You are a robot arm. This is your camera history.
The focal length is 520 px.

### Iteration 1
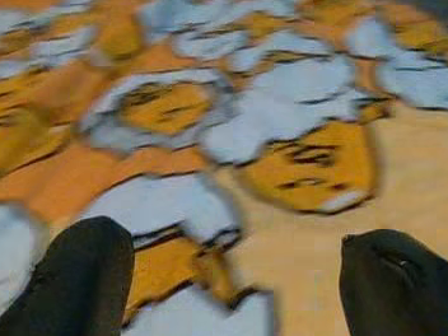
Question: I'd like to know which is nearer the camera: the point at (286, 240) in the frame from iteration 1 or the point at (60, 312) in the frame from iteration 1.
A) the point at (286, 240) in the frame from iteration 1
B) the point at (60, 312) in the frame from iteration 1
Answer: B)

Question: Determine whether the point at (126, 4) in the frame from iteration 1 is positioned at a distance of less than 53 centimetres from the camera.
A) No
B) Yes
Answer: A)


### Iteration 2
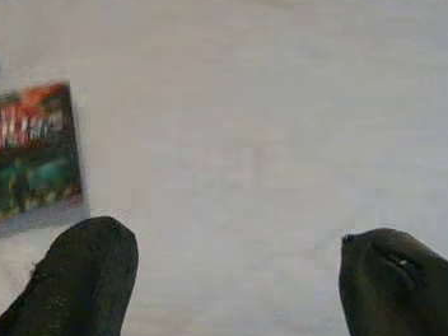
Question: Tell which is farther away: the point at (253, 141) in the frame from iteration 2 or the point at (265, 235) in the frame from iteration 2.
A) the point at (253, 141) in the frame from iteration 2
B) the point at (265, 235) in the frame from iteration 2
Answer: A)

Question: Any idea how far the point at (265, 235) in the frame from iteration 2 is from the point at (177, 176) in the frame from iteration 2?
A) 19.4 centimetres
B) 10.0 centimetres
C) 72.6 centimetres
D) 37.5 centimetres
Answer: B)

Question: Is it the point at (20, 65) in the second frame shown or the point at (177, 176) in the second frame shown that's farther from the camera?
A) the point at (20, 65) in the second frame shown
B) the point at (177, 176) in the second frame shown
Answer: A)

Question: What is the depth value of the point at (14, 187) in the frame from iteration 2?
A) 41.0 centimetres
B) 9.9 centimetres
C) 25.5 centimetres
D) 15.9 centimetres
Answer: A)

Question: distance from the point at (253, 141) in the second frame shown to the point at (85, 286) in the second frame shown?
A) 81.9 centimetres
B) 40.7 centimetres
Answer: B)

